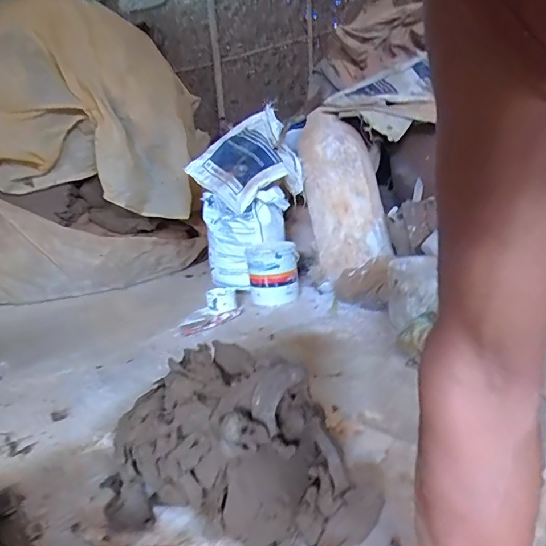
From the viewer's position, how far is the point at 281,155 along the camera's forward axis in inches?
64.47

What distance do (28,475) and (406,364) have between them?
78.4 cm

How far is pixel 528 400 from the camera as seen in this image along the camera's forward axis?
0.30m

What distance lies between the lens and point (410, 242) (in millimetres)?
1531

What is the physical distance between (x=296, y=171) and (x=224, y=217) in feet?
1.03

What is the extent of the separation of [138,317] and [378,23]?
1676mm

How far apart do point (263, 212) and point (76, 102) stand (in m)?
1.09

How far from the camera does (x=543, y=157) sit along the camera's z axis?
23.2cm

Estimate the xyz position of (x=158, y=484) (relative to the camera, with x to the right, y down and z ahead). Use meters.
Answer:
(-0.156, 0.288, 0.618)

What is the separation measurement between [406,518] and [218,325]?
836 millimetres

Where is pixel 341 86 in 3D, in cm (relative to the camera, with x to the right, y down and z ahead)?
(29.7, -81.1, 198.4)

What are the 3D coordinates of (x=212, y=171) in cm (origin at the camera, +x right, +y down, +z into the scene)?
(-22.8, -38.2, 170.9)

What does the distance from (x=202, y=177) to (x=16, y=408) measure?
3.226ft

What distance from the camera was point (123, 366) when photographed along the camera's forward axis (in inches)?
46.68

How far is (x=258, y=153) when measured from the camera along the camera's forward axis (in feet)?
5.16

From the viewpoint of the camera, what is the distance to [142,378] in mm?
1149

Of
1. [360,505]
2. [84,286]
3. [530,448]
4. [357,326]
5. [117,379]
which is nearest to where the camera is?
[530,448]

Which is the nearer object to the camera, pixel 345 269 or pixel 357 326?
pixel 357 326

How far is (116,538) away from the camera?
25.61 inches

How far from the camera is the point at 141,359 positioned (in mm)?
1211

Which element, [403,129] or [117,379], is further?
[403,129]

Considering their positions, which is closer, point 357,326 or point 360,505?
point 360,505

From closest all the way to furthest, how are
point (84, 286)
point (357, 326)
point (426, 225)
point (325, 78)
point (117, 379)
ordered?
1. point (117, 379)
2. point (357, 326)
3. point (426, 225)
4. point (84, 286)
5. point (325, 78)
